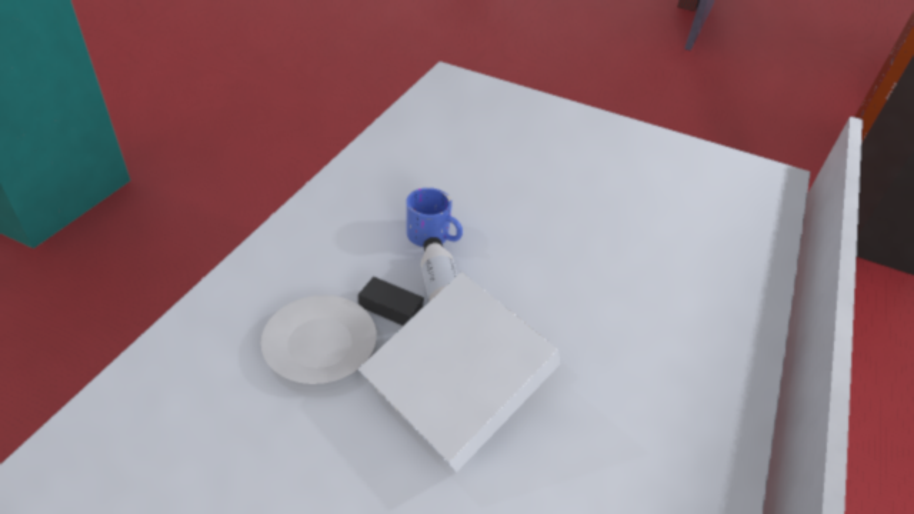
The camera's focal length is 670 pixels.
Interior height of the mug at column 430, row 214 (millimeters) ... 63
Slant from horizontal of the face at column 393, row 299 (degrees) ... 1
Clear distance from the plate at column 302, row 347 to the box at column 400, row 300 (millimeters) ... 7
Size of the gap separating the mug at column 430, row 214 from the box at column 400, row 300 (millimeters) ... 113
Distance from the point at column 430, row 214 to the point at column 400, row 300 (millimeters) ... 153
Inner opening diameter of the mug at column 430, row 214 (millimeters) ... 62
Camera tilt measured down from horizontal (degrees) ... 44
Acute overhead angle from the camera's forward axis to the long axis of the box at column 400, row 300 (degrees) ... 68
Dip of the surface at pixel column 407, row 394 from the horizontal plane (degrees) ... 21
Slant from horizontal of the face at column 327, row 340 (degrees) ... 0
